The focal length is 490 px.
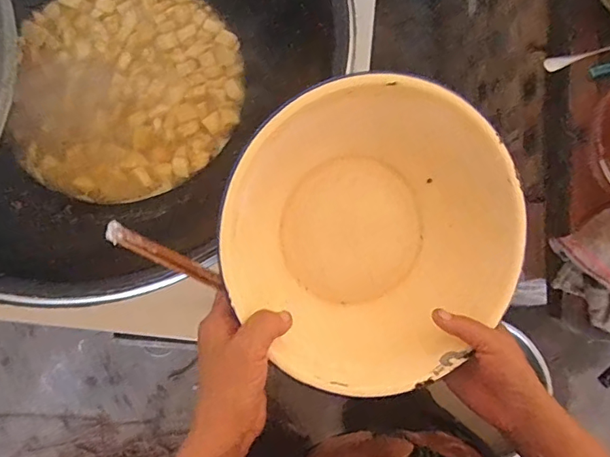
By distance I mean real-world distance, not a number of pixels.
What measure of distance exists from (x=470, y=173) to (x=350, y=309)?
6.39 inches

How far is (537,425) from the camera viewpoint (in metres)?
0.39

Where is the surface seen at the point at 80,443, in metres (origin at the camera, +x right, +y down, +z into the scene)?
(-0.512, 0.491, 1.129)

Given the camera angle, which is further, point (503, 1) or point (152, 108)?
point (503, 1)

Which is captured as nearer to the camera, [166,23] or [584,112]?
[584,112]

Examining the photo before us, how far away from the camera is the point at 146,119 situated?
705 millimetres

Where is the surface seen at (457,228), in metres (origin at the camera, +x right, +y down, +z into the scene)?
(0.140, 0.000, 0.450)

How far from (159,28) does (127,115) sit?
141 millimetres

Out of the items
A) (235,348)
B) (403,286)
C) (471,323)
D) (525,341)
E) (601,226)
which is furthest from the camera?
(525,341)

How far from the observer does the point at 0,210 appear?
0.62m

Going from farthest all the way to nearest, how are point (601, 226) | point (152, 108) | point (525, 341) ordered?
point (525, 341) → point (152, 108) → point (601, 226)

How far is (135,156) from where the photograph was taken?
0.69 meters

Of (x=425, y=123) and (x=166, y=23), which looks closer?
(x=425, y=123)

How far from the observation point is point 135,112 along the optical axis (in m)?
0.71

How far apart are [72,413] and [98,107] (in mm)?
787

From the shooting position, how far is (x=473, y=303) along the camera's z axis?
1.444ft

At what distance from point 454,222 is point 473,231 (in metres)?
0.02

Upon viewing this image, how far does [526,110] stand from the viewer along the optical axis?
76.1 centimetres

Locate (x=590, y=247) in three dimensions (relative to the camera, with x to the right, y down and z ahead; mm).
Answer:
(353, 23, 604)

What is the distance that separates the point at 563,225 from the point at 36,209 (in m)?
0.71

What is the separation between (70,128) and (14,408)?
2.611 ft

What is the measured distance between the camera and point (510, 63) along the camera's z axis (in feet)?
2.79

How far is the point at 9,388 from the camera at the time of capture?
115.3 centimetres
